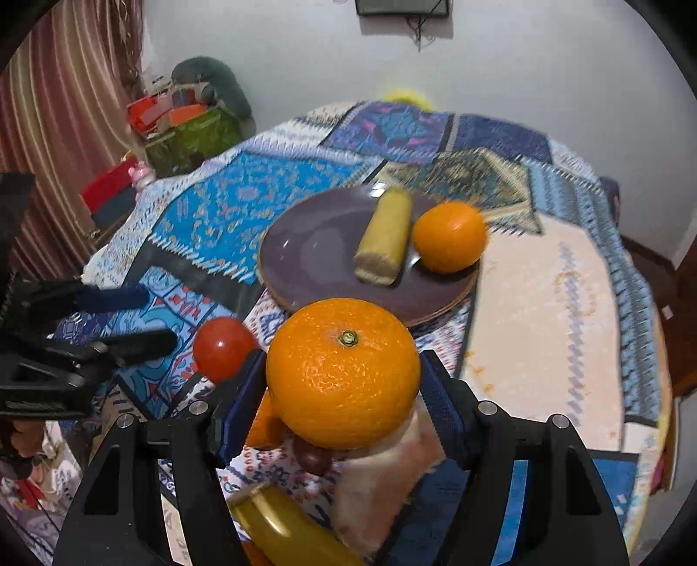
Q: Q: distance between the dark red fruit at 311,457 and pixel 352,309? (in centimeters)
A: about 8.7 cm
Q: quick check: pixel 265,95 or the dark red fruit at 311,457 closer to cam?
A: the dark red fruit at 311,457
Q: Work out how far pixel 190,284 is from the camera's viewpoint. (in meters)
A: about 0.242 m
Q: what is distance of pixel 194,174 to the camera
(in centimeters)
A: about 41.0 cm
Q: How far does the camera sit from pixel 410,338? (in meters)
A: about 0.112 m
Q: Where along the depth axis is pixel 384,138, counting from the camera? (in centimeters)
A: about 42.7 cm
